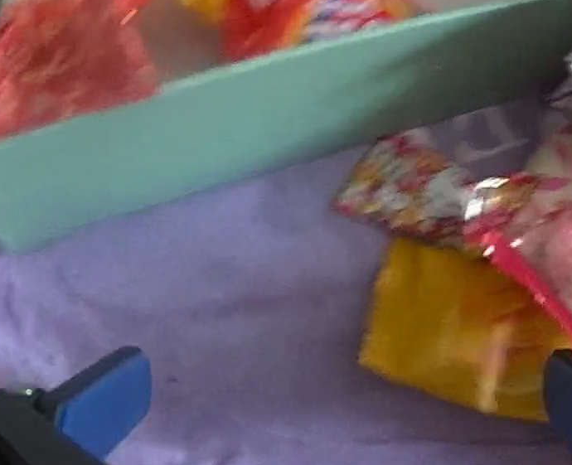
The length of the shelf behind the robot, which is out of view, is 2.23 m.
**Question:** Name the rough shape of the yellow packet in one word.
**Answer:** Rectangular

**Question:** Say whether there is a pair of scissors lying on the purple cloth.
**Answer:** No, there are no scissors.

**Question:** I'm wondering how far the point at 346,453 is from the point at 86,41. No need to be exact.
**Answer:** They're about 14 centimetres apart.

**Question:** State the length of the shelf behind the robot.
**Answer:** The shelf behind the robot is 2.23 m long.

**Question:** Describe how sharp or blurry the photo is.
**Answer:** The photo is rather soft and blurry, with little fine detail.

